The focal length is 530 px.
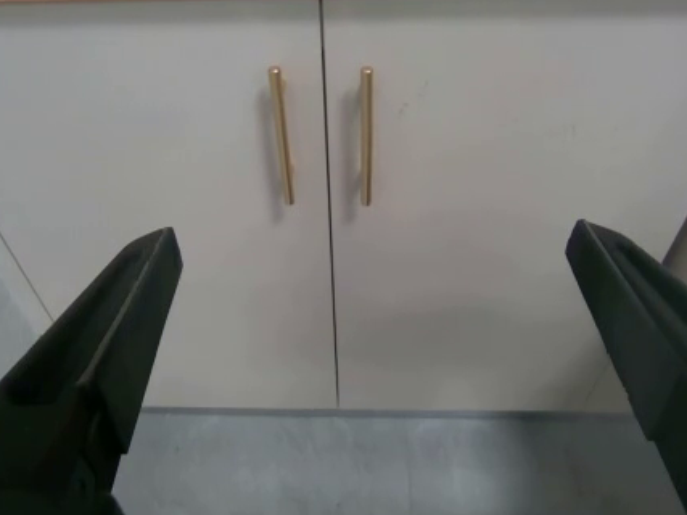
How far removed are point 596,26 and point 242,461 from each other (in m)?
0.81

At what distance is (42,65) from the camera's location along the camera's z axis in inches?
17.87

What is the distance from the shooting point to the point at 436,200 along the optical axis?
0.55m

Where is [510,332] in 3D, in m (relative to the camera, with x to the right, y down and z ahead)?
(0.225, 0.101, 0.705)

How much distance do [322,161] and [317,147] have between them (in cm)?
1.7

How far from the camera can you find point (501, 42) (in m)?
0.43

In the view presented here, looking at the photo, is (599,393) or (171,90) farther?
(599,393)

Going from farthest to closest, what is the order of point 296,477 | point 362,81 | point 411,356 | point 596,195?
point 296,477, point 411,356, point 596,195, point 362,81

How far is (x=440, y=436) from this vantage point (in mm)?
931

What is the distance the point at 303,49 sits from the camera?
440 millimetres

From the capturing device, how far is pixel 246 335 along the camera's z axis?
717 millimetres

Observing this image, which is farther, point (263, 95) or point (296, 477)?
point (296, 477)

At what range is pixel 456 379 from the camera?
782mm

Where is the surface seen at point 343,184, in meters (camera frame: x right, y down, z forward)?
(-0.001, -0.076, 0.539)

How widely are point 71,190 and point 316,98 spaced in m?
0.29

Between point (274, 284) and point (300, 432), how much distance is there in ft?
1.33

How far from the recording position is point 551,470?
886 mm

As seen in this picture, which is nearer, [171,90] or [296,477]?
[171,90]

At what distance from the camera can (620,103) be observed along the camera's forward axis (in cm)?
47.3

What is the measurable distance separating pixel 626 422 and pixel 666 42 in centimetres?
74.6

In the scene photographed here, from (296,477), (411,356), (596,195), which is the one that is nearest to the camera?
(596,195)

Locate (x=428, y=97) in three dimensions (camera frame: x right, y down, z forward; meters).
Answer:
(0.076, -0.144, 0.470)

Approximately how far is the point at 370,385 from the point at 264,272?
28.2 cm
